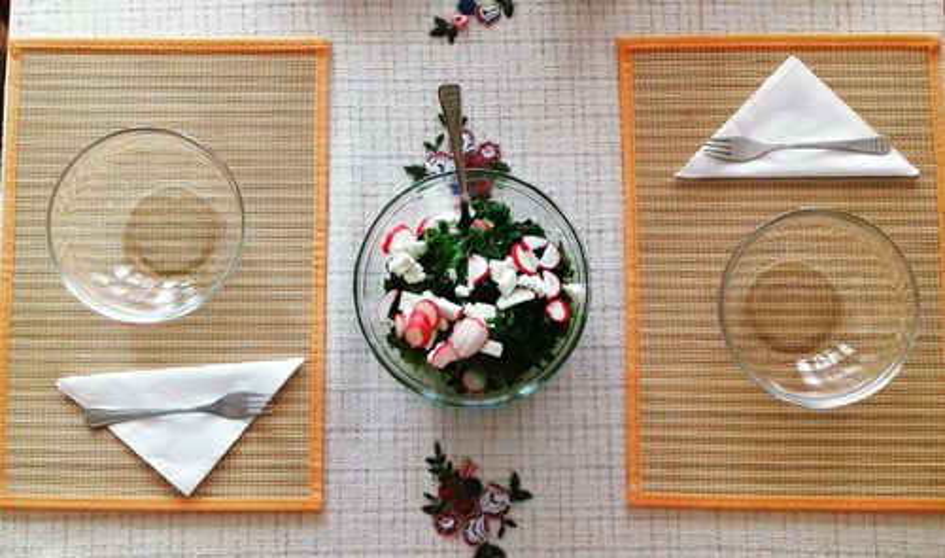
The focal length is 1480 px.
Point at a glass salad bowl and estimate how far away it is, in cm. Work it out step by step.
Position in the image: (479, 279)
Edges: (356, 297), (586, 284)
Apparent size = sqrt((586 - 356)**2 + (297 - 284)**2) = 230 px
Actual size ~ 21.3 cm
Distance from the camera = focal length * actual size / apparent size = 1480 * 21.3 / 230 = 137.1 cm
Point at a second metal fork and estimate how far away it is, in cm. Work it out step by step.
Position in the image: (760, 148)
Edges: (704, 148), (891, 146)
Apparent size = sqrt((891 - 704)**2 + (148 - 146)**2) = 187 px
Actual size ~ 17.8 cm
Distance from the camera = focal length * actual size / apparent size = 1480 * 17.8 / 187 = 140.9 cm
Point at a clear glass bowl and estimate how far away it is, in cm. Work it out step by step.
Position in the image: (435, 205)
Edges: (390, 373), (533, 188)
Apparent size = sqrt((533 - 390)**2 + (373 - 188)**2) = 234 px
Actual size ~ 22.0 cm
Distance from the camera = focal length * actual size / apparent size = 1480 * 22.0 / 234 = 139.1 cm
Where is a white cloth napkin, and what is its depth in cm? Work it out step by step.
Position in the image: (188, 430)
Edges: (59, 388), (301, 364)
Apparent size = sqrt((301 - 59)**2 + (388 - 364)**2) = 243 px
Actual size ~ 22.9 cm
Distance from the camera = focal length * actual size / apparent size = 1480 * 22.9 / 243 = 139.5 cm
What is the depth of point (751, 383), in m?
1.39
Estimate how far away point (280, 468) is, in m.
1.39
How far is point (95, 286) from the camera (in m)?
1.40
